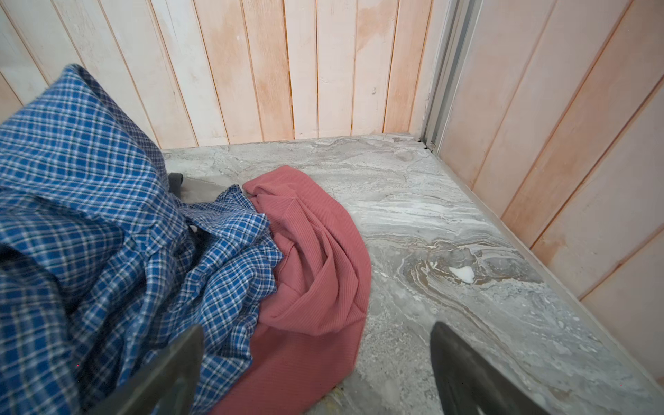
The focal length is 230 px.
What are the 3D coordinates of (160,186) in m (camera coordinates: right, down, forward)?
(-0.101, -0.010, 0.151)

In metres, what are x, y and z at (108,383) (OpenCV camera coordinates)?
(-0.100, 0.081, 0.111)

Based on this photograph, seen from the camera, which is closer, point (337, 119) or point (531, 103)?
point (531, 103)

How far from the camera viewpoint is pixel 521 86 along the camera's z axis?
0.30 meters

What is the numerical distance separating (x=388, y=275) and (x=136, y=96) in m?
0.51

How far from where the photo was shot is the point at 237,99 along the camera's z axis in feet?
1.43

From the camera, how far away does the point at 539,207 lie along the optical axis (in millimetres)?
285

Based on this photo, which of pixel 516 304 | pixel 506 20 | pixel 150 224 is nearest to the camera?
pixel 150 224

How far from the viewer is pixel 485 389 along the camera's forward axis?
63 mm

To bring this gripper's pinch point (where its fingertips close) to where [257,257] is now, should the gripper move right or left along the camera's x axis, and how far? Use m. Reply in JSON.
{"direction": "left", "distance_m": 0.042}

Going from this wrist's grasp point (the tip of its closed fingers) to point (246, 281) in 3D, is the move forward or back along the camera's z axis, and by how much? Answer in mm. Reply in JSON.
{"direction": "forward", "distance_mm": 59}

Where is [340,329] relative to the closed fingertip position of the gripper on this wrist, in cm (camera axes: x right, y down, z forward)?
(1.8, 3.6, 7.6)

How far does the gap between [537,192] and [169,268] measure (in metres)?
0.40

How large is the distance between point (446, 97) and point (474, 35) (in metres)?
0.09

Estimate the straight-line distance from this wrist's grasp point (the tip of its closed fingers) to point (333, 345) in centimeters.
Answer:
8.7

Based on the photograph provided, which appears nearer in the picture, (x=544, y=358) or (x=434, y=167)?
(x=544, y=358)

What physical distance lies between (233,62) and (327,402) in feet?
1.50

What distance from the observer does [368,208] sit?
11.68 inches

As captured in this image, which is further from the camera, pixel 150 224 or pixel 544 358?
pixel 544 358

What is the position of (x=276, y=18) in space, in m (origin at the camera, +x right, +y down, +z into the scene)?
(-0.064, -0.280, 0.374)

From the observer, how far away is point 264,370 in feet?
0.48

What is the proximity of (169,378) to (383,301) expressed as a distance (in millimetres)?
174

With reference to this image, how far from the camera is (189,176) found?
0.37 metres

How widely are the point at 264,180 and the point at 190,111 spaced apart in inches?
10.01

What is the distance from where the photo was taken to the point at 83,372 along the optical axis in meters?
0.11

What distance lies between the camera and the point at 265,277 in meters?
0.17

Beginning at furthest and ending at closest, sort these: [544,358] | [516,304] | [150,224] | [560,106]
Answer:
[560,106] → [516,304] → [544,358] → [150,224]
